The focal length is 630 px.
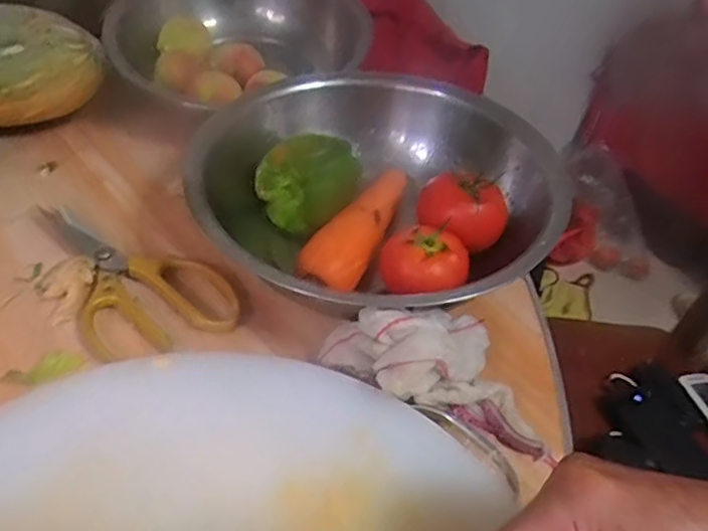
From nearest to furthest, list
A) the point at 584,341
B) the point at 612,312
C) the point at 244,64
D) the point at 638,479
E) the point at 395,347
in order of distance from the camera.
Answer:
the point at 638,479 → the point at 395,347 → the point at 244,64 → the point at 584,341 → the point at 612,312

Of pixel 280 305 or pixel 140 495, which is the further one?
pixel 280 305

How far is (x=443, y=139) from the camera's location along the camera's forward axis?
59.9cm

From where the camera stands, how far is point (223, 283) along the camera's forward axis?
497mm

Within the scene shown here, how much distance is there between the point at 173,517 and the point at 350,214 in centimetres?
27.2

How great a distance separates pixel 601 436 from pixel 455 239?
42.0 cm

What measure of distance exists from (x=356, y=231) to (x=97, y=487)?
25.6cm

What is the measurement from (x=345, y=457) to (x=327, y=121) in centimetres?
34.4

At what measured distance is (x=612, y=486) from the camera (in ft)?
0.858

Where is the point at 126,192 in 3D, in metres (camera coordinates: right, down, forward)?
(-0.208, -0.067, 0.572)

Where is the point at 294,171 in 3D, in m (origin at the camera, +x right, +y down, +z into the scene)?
(-0.051, -0.081, 0.537)

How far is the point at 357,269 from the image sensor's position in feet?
1.534

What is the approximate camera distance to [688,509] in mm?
252

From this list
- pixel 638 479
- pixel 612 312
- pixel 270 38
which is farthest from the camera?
pixel 612 312

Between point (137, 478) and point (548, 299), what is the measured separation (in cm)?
122.2

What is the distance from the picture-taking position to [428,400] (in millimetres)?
409

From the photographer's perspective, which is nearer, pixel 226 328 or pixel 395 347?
pixel 395 347

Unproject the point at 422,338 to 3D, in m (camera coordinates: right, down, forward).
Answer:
(0.043, 0.046, 0.393)

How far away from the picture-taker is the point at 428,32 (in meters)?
1.065

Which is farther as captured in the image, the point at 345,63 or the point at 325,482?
the point at 345,63

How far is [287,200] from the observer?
0.548 meters

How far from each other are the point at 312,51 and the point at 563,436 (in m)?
0.525

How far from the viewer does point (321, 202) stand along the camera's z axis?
1.799 feet
